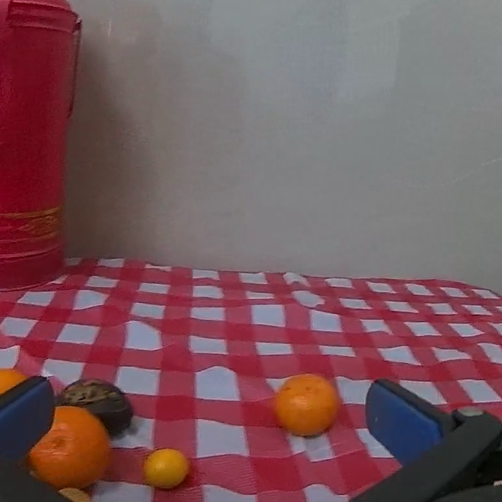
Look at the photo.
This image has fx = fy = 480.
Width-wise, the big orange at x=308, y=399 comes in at 4 centimeters.
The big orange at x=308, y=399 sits 27 centimeters from the camera.
